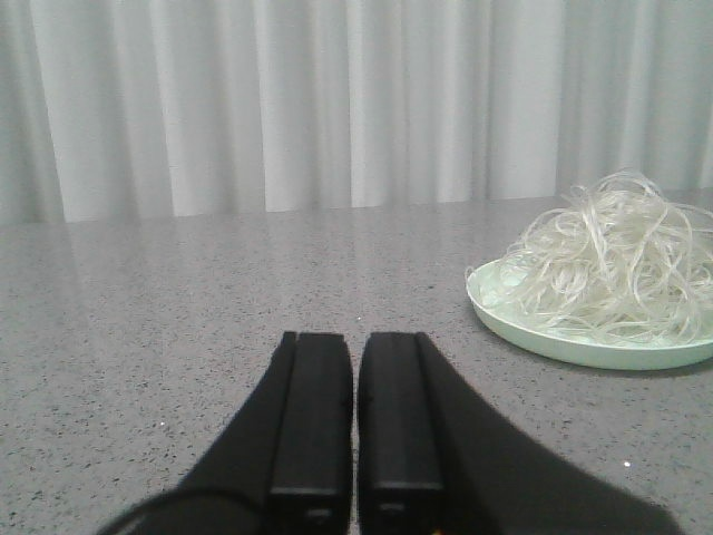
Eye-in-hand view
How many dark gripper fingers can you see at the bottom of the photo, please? There are two dark gripper fingers.
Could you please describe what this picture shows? A pale green plate piled with thin, translucent noodle-like strands sits on a speckled grey surface, with a pale curtain-like backdrop behind it and dark gripper fingers in the foreground.
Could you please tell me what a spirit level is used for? A spirit level is used to check whether a surface is perfectly horizontal or vertical.
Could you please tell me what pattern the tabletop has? Fine grey speckles.
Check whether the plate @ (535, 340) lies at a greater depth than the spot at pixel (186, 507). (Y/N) Y
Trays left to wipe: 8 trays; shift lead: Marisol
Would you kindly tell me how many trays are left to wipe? 8 trays.
